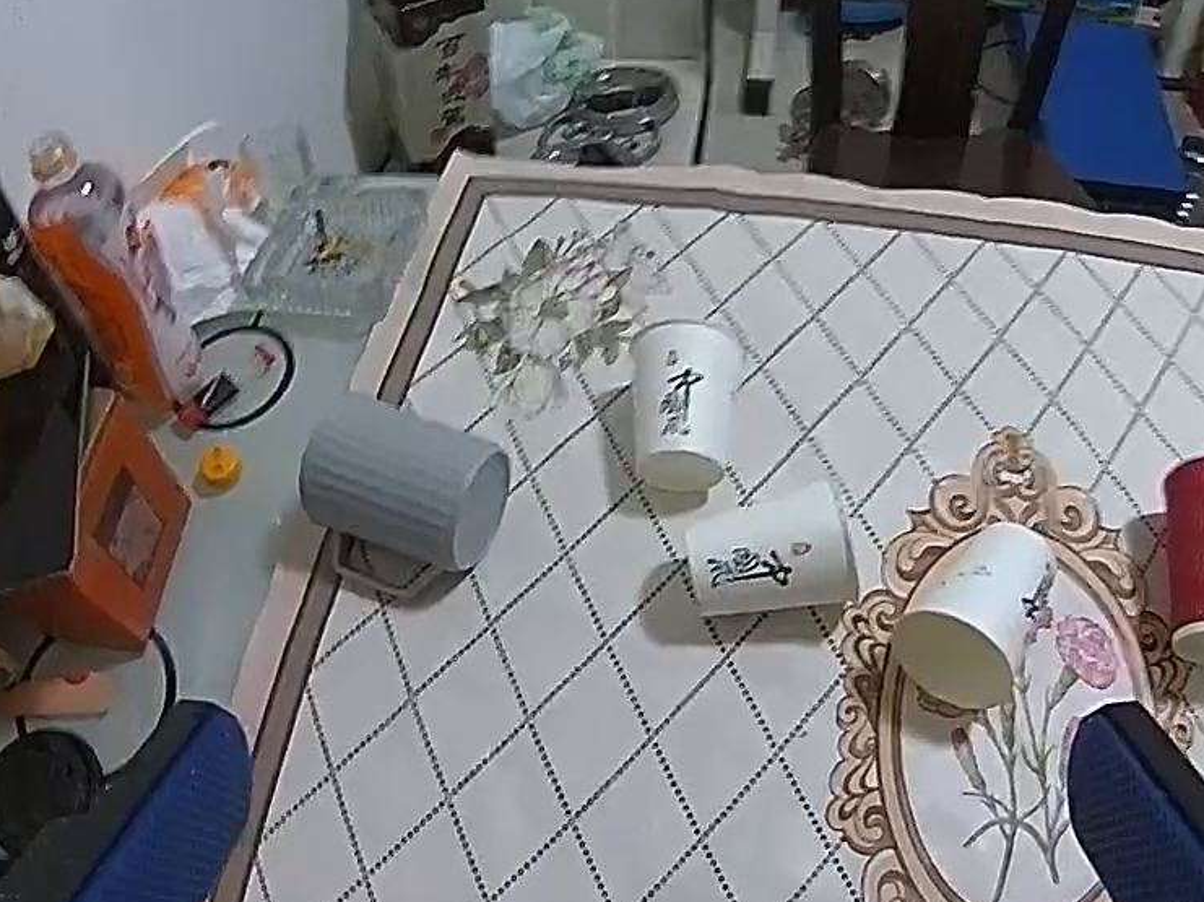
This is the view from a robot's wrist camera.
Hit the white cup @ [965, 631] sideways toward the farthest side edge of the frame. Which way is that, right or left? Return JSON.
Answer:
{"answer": "left"}
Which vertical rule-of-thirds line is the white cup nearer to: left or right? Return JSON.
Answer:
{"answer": "right"}
